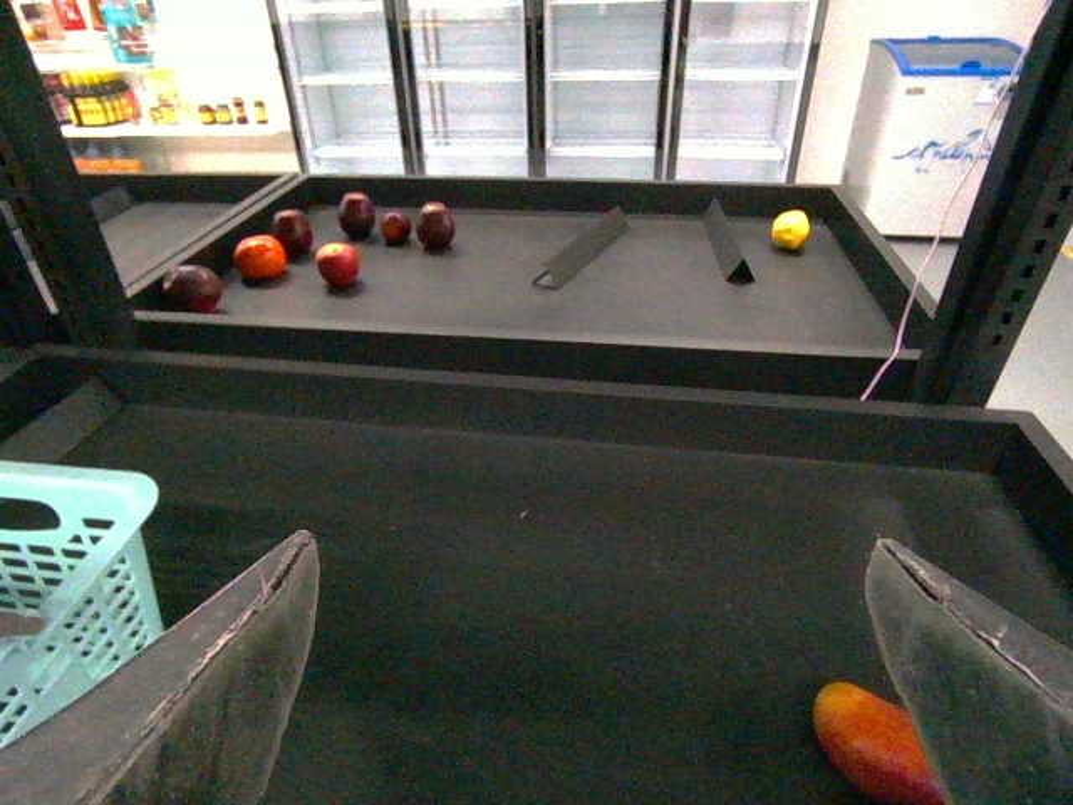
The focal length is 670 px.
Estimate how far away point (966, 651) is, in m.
0.08
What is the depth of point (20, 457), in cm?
78.2
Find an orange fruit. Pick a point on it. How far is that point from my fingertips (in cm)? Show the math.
Where the fingertips would meet: at (588, 560), depth ≈ 10.0 cm
Orange fruit: at (260, 255), depth ≈ 120.2 cm
Ahead = object depth − fingertip depth = 120.2 − 10.0 = 110.2 cm
Right of the fingertips ≈ -50.7 cm
Down from the fingertips ≈ -30.2 cm
Total distance = √(ahead² + right² + down²) = √(110.2² + (-50.7)² + (-30.2)²) = 125.0 cm
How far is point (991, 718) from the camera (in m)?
0.08
